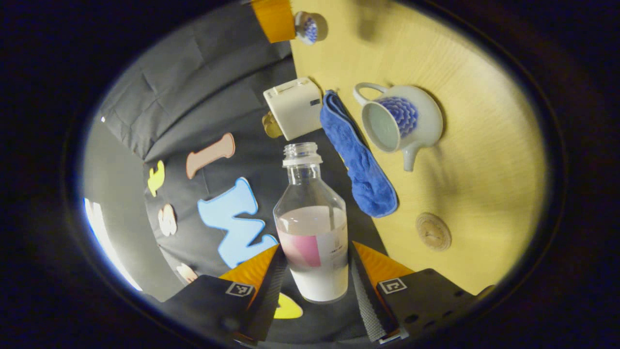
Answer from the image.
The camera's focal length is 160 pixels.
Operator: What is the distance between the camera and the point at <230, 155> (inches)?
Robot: Approximately 27 in.
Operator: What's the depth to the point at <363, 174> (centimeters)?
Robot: Roughly 44 cm.
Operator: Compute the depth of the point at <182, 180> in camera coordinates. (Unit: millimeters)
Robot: 667 mm, roughly.
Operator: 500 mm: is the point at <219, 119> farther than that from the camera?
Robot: yep
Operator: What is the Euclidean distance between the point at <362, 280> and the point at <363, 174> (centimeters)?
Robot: Somewhere around 39 cm.
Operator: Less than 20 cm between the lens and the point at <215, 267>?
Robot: nope
